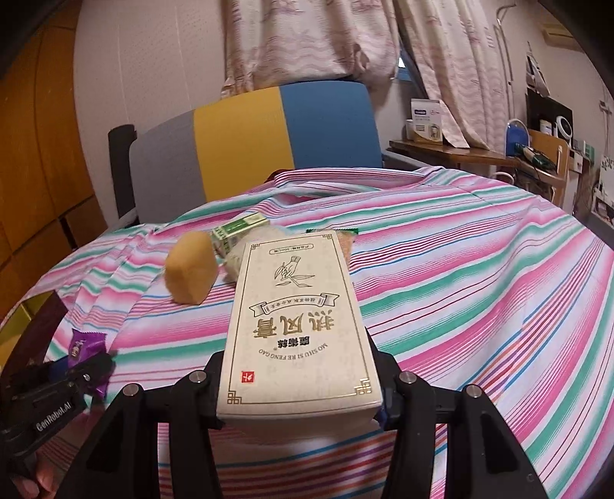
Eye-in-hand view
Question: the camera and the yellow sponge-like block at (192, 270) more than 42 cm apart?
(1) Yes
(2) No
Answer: (2) No

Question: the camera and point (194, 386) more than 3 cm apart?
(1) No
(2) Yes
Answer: (2) Yes

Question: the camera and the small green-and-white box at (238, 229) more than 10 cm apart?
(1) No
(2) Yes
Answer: (2) Yes

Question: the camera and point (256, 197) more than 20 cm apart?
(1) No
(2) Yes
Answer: (2) Yes

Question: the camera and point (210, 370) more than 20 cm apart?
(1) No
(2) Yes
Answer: (1) No

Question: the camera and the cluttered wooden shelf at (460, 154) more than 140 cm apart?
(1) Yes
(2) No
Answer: (2) No

